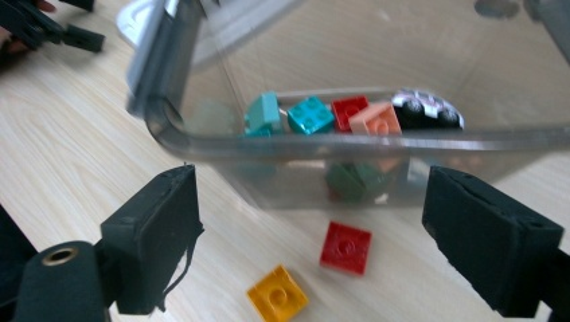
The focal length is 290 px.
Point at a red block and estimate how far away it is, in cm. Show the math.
Location: (347, 242)
Opposite edges: (324, 242), (367, 254)
Size in the image = sqrt((367 - 324)**2 + (254 - 242)**2) = 45 px
Real size ~ 3.2 cm
Distance = focal length * real size / size in the image = 290 * 3.2 / 45 = 20.6 cm
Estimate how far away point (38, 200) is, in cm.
27.5
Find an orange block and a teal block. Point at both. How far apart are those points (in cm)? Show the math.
Orange block: pixel (374, 121), depth ~ 23.7 cm
Teal block: pixel (309, 116), depth ~ 26.5 cm
Gap in the image plane ~ 5.1 cm
Depth gap = 26.5 - 23.7 = 2.8 cm
Distance = sqrt(gap in the image plane**2 + depth gap**2) = sqrt(5.1**2 + 2.8**2) = 5.8 cm
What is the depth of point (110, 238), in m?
0.063
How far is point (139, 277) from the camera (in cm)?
6.5
